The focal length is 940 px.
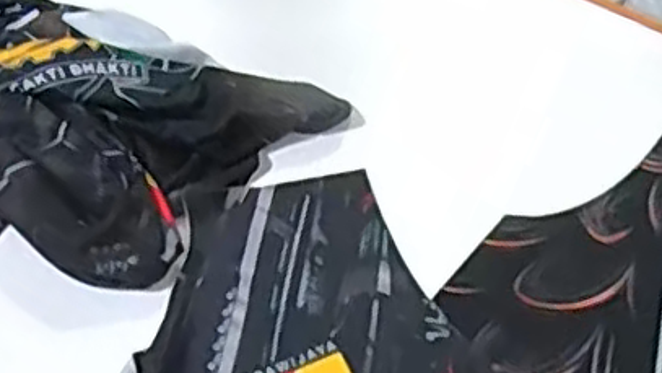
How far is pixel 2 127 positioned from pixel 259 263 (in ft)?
0.781

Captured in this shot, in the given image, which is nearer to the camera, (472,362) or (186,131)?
(472,362)

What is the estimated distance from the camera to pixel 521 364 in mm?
687

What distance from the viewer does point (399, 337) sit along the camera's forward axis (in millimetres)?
702

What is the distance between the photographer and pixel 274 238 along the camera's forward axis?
75.6cm

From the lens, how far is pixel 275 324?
71.0 centimetres

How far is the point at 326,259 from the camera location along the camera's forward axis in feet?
2.437

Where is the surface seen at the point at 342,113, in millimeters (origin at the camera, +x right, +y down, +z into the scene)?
(9, -63, 813)

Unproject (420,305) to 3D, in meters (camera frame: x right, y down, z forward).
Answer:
(0.065, 0.088, 0.716)

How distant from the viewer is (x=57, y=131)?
0.754 meters

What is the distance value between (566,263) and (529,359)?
3.27 inches

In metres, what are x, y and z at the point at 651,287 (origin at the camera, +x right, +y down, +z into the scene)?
(0.234, 0.073, 0.720)

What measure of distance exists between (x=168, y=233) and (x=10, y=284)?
0.140m

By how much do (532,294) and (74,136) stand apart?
0.379 metres

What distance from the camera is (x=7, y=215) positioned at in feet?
2.451

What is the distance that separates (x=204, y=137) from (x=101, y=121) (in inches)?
3.40

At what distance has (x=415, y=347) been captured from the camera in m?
0.697

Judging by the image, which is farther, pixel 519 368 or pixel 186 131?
pixel 186 131

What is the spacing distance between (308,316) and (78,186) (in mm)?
208

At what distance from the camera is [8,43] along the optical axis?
806 millimetres
